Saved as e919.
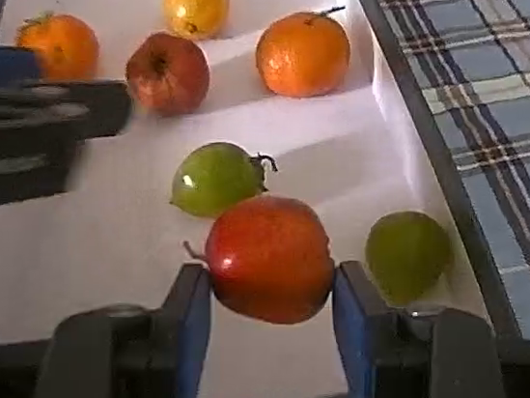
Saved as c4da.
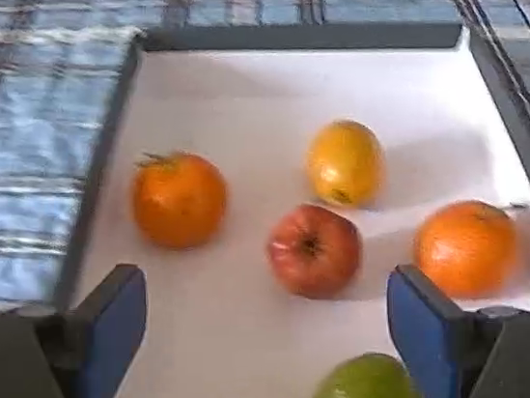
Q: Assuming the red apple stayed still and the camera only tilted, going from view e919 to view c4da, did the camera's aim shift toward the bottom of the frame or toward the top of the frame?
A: toward the top of the frame
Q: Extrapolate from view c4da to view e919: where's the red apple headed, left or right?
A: left
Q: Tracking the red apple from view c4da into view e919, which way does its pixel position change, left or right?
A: left
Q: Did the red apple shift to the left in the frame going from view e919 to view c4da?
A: no
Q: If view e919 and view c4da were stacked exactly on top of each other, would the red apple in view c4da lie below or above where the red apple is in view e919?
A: below
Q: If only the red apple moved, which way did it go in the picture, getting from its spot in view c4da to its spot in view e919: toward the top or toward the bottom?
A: toward the top
